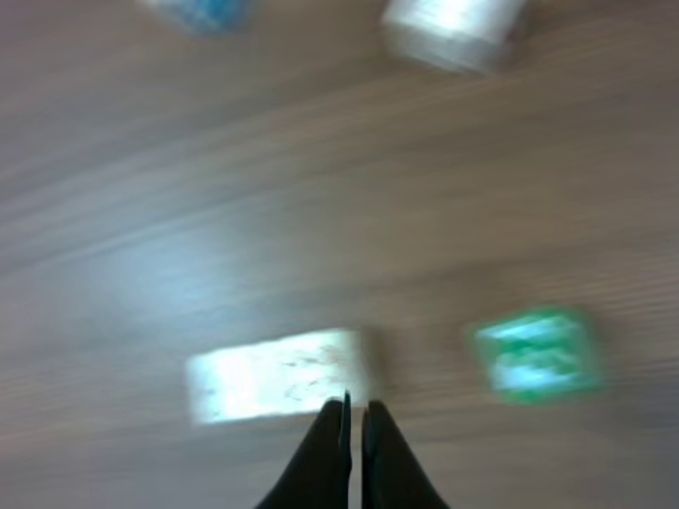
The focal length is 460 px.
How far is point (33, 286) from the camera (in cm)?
25.4
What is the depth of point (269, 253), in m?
0.222
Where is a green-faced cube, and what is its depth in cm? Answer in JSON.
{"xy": [535, 344], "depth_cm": 16.3}
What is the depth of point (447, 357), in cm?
19.8
